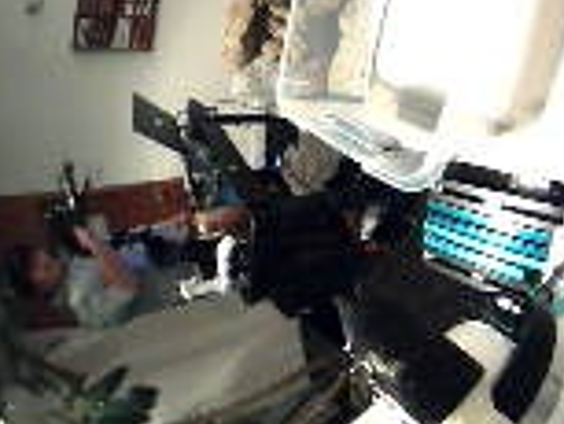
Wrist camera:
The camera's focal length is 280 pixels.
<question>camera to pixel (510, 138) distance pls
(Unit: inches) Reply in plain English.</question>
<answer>10.4 in or so.</answer>
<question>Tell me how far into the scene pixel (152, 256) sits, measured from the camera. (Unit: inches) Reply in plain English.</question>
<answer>44.7 in.</answer>
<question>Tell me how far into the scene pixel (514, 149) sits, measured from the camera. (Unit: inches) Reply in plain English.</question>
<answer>Roughly 10.4 in.</answer>
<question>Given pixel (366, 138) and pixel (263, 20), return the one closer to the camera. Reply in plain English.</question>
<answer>Pixel (366, 138) is the nearer one.</answer>
